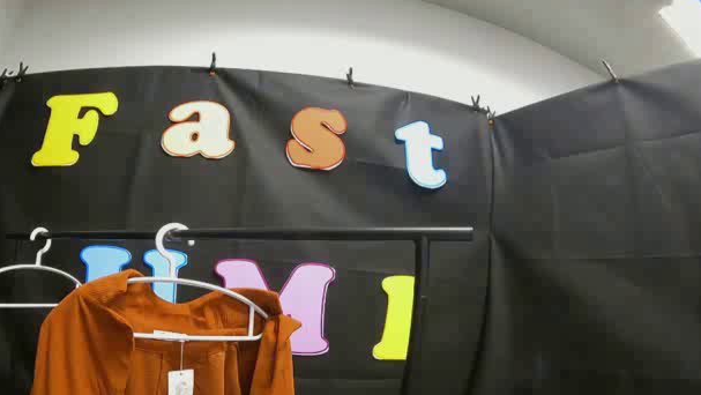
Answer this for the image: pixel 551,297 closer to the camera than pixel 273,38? yes
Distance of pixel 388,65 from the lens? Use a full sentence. Pixel 388,65 appears at a camera distance of 163cm.
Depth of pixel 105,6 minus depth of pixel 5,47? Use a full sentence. Measured from the camera, pixel 105,6 sits behind pixel 5,47 by 30cm.
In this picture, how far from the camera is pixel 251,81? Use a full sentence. Pixel 251,81 has a depth from the camera of 127cm.
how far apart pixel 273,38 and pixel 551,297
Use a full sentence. Between pixel 273,38 and pixel 551,297, the distance is 156cm.
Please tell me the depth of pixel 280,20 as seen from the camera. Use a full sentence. Looking through the camera, pixel 280,20 is about 156cm away.
